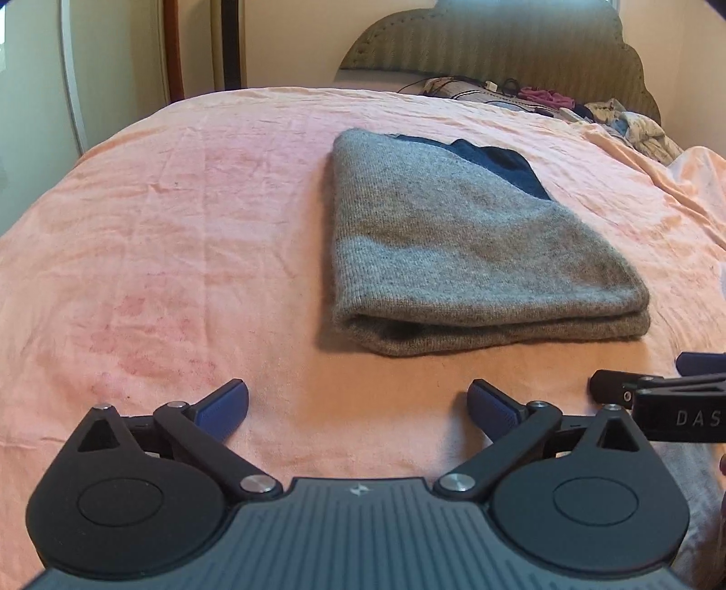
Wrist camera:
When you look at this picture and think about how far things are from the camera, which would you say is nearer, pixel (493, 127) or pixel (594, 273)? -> pixel (594, 273)
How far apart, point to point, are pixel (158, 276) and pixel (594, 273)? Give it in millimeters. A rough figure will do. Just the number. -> 283
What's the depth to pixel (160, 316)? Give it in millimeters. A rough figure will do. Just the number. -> 166
